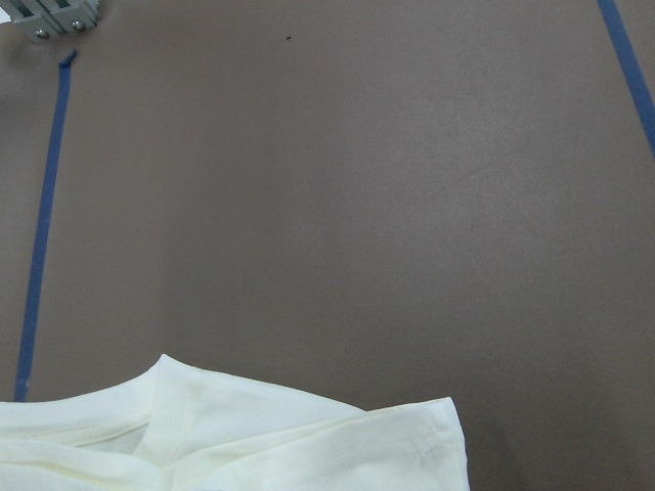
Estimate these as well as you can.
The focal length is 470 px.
Tell me how far into the scene the spot at x=66, y=228 sits, measured from the camera. No need to be exact.
33 centimetres.
Between the spot at x=13, y=19 and the spot at x=497, y=465, which is nearer the lens?
The spot at x=497, y=465.
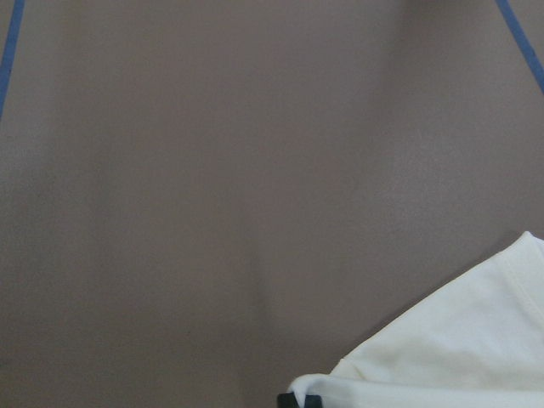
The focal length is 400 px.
Tell me how far into the scene the spot at x=533, y=74 sits, measured from the camera. No need to be exact.
28 centimetres.
Between the spot at x=35, y=104 and the spot at x=342, y=322, which is nearer the lens?
The spot at x=342, y=322.
